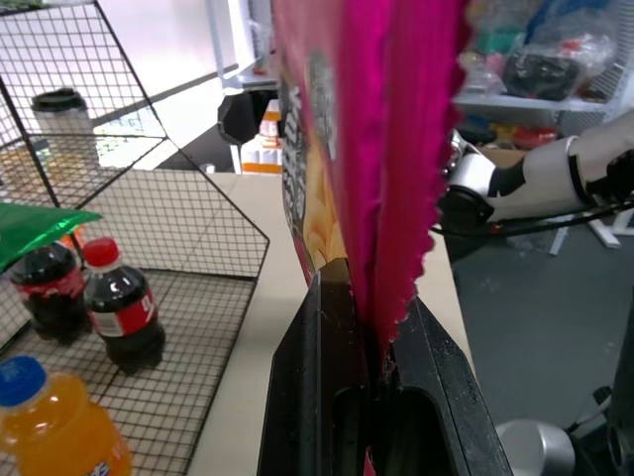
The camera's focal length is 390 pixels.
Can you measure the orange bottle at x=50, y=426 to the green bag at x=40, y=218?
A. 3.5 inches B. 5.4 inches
B
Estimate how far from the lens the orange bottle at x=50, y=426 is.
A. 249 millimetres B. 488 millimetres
A
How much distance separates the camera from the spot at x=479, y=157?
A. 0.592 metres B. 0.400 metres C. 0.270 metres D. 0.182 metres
B
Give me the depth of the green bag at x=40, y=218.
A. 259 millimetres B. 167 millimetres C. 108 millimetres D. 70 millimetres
A
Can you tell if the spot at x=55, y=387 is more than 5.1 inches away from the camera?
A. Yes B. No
A
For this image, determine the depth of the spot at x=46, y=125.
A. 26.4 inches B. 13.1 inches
A
